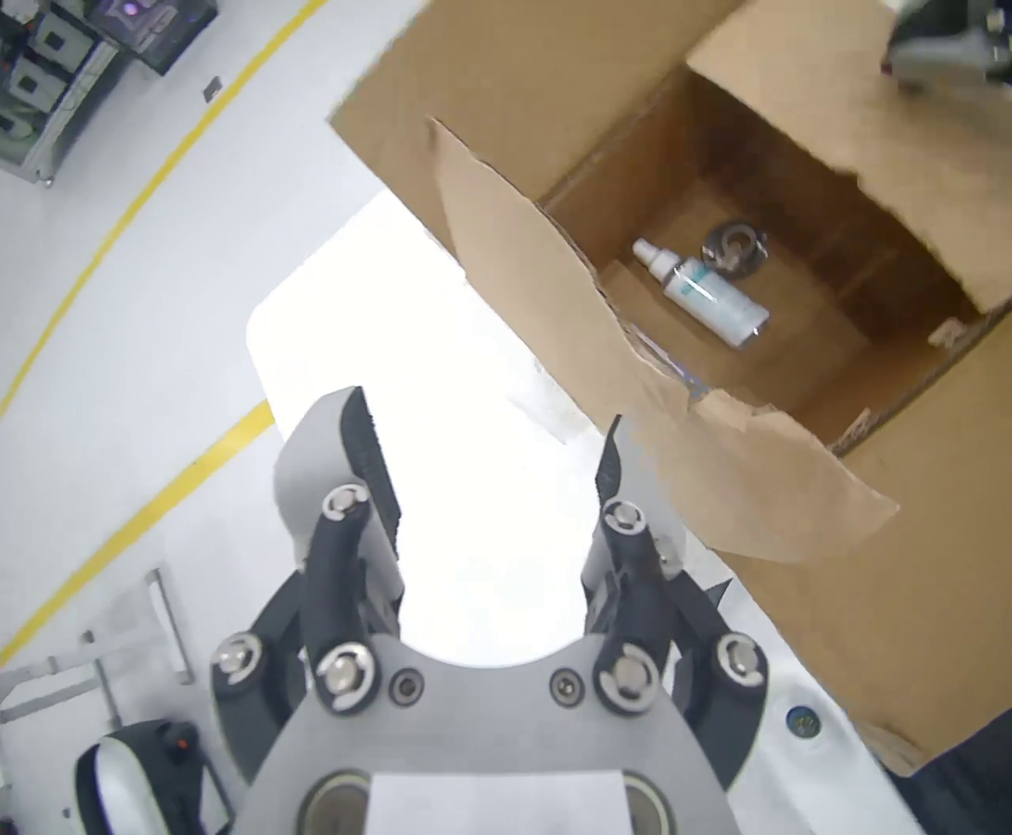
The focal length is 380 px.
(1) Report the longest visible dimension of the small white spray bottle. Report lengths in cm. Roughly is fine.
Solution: 14 cm
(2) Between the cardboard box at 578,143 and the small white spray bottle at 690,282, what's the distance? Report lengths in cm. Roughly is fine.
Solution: 16 cm
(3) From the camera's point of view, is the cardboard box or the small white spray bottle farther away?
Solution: The small white spray bottle
